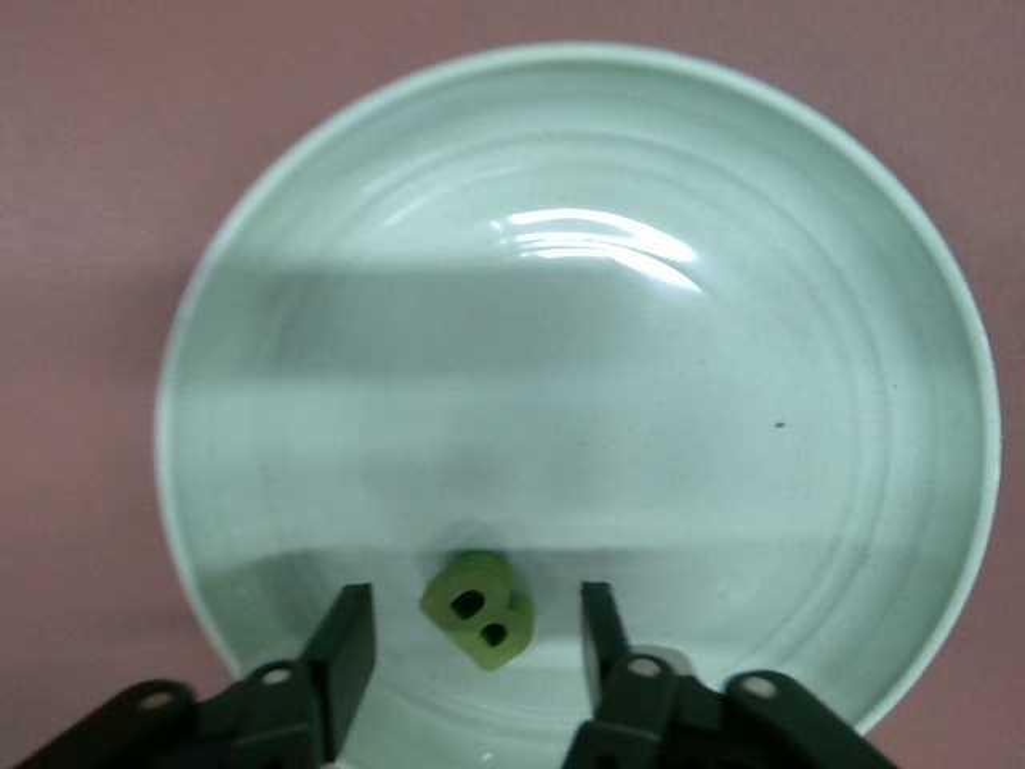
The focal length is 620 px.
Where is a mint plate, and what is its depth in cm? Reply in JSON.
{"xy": [641, 369], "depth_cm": 16.2}
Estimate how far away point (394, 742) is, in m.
0.173
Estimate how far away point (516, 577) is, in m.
0.176
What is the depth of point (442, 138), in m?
0.142
